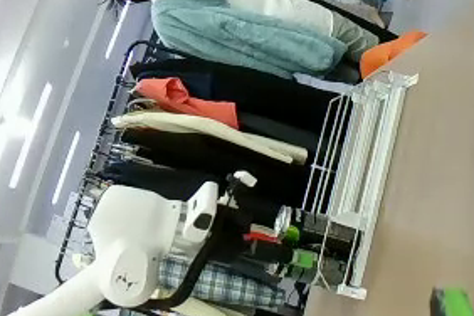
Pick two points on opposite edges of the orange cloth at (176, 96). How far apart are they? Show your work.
Real size ≈ 34.5 cm
Opposite edges: (142, 80), (237, 124)
Apparent size = sqrt((237 - 142)^2 + (124 - 80)^2) = 105 px
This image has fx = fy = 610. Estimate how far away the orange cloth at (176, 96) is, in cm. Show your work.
Distance from the camera = focal length * real size / apparent size = 610 * 34.5 / 105 = 200.4 cm
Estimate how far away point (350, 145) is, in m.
1.240
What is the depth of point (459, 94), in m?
0.824
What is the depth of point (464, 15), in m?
0.904
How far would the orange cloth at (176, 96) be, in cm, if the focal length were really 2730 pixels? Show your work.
Distance from the camera = focal length * real size / apparent size = 2730 * 34.5 / 105 = 897.0 cm
